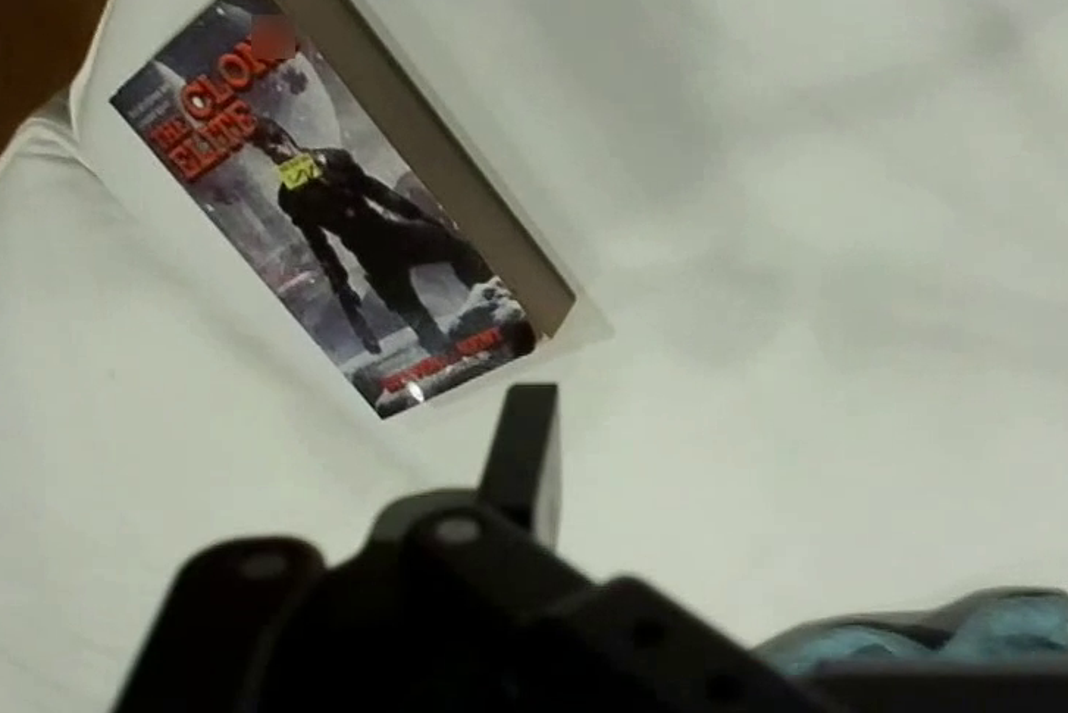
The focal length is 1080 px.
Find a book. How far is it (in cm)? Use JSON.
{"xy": [276, 109], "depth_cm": 39.7}
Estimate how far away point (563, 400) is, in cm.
47.9
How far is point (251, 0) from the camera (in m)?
0.38
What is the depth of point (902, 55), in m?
0.36
